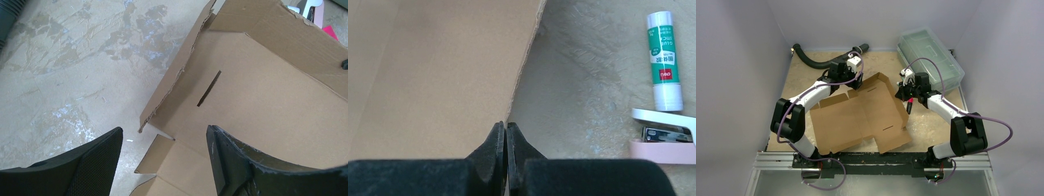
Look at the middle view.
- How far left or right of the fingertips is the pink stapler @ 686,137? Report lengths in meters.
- 0.136 m to the right
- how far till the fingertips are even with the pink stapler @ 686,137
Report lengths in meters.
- 0.012 m
